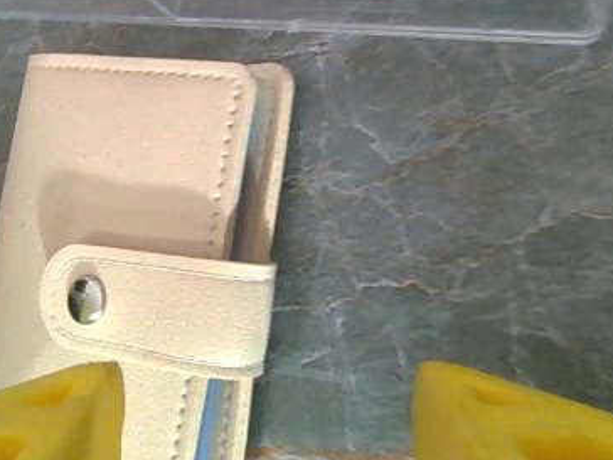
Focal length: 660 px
- For alignment with the credit cards seen at <204, 447>, is a left correction of the hand required? Write 1 for yes and 0 for no.
= 1
- How deep is the credit cards seen at <204, 447> relative to the fingertips, in the gripper's pointing direction in cm? Digits only.
= 2.2
- In the gripper's camera frame: up or down to point at the credit cards seen at <204, 447>?
= down
